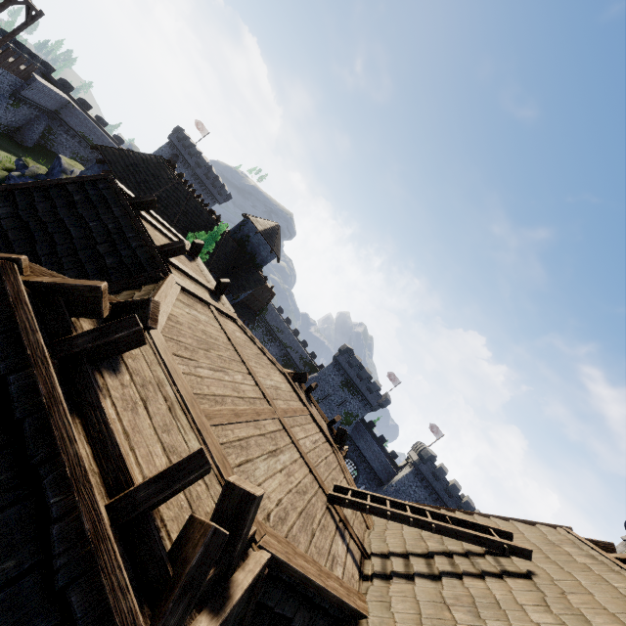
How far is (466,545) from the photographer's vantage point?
5.35 meters

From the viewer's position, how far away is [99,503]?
177 cm

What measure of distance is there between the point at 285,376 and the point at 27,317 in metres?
7.22

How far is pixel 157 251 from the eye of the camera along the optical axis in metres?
6.13

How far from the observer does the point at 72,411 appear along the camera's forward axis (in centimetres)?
209

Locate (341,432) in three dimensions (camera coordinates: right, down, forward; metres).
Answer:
(0.83, 3.45, 9.00)

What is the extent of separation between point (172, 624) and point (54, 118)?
200ft

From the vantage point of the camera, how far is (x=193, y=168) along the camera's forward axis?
5641cm

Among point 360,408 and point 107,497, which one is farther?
point 360,408

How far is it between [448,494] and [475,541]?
157 ft

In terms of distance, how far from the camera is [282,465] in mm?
4660

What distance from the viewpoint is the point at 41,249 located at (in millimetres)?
5324

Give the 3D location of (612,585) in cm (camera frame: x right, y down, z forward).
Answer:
(392, 356, 409)

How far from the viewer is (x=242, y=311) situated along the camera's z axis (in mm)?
32656

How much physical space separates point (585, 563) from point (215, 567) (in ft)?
18.7

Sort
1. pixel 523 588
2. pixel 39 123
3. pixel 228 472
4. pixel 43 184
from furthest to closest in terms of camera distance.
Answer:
pixel 39 123 → pixel 43 184 → pixel 523 588 → pixel 228 472

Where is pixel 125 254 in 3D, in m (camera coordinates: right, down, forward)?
(-3.43, -1.07, 5.74)

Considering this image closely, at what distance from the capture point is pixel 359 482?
50.0 metres

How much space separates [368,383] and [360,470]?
1410cm

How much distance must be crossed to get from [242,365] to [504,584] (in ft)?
17.0

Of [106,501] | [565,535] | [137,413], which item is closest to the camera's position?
[106,501]

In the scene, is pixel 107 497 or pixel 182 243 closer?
pixel 107 497

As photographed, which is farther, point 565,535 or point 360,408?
point 360,408
